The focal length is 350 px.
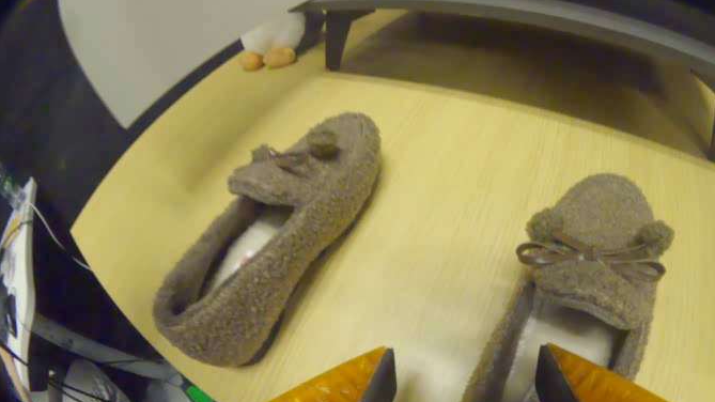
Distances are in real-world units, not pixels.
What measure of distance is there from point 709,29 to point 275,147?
0.479m

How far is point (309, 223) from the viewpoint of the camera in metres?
0.208

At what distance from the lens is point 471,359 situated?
0.174 m

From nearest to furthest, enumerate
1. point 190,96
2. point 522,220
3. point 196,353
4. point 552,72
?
point 196,353 < point 522,220 < point 552,72 < point 190,96

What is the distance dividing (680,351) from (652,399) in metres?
0.133

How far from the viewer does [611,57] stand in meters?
0.339

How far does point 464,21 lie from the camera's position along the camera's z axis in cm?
46.4

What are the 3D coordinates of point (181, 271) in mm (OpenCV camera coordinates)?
(-118, 47, 197)

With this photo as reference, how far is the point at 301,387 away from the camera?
110mm

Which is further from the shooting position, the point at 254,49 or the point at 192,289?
the point at 254,49

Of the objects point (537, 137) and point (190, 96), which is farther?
point (190, 96)

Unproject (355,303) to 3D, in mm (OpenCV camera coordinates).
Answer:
(-4, 76, 219)

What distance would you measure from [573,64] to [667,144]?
176 millimetres

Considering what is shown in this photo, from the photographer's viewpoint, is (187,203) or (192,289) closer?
(192,289)

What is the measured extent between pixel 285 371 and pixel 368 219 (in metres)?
0.138

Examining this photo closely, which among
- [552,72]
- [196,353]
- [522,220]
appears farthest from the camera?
[552,72]

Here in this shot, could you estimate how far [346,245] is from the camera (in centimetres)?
24.9

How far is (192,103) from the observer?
0.491 metres

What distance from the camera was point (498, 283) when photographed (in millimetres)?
200

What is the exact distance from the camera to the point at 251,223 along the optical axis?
0.249m

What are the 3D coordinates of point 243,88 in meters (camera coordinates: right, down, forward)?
(-0.180, -0.184, 0.464)

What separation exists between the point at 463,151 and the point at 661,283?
0.202m

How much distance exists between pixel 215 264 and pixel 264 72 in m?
0.368
